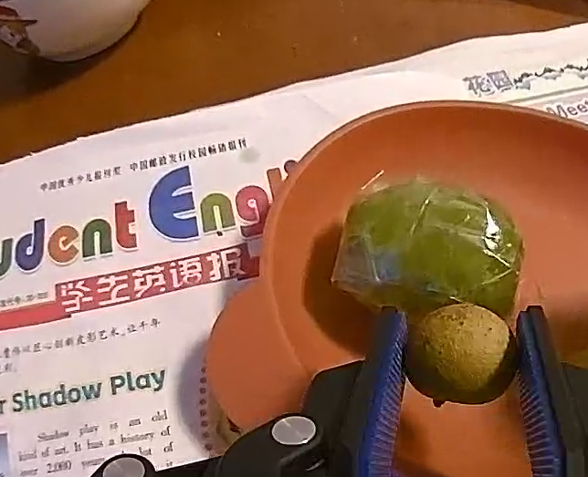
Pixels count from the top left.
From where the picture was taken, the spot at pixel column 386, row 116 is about 187 mm away.
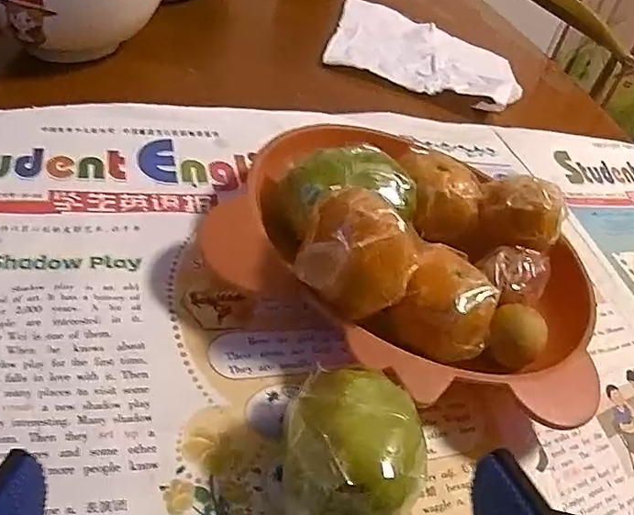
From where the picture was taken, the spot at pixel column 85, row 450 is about 149 mm away.
